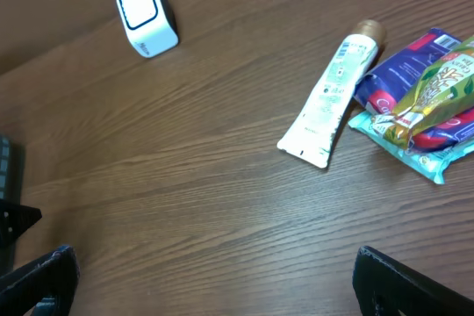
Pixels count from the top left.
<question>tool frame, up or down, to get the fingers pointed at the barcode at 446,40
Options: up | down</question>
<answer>up</answer>
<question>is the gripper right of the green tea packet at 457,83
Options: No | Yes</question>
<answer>No</answer>
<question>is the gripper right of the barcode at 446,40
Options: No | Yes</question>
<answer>No</answer>
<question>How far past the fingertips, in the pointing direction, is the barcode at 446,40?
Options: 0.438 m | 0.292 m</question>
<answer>0.292 m</answer>
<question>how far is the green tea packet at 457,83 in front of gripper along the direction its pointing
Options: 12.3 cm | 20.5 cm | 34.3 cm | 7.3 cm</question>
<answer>20.5 cm</answer>
